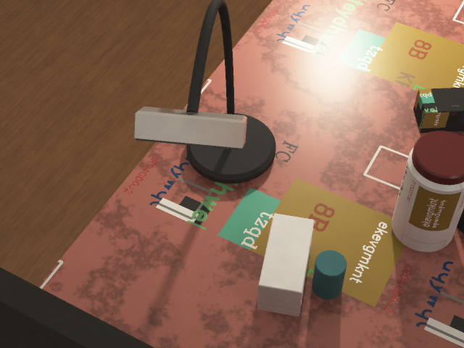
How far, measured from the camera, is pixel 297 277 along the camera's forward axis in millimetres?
858

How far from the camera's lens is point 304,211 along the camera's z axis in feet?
3.221

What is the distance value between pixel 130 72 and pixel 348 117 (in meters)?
1.495

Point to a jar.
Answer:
(431, 192)

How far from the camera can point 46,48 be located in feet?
8.371

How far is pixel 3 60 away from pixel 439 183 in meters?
1.966

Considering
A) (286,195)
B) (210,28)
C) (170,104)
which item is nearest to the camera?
(210,28)

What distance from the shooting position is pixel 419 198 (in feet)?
2.852

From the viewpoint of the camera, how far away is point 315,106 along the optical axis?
1098mm

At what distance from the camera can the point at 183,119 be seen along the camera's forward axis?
0.635 metres

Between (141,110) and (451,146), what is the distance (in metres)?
0.384

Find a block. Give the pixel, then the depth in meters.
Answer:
(285, 264), 0.868 meters

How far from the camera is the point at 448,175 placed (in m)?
0.833

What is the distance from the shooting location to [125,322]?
883 mm

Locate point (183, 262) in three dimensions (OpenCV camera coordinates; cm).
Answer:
(-5.9, 10.6, 93.4)

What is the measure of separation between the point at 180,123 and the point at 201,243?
13.36 inches

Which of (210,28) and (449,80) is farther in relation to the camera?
(449,80)

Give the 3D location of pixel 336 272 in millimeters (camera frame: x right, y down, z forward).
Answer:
(116, 109, 864)

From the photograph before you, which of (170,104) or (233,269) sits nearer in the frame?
(233,269)
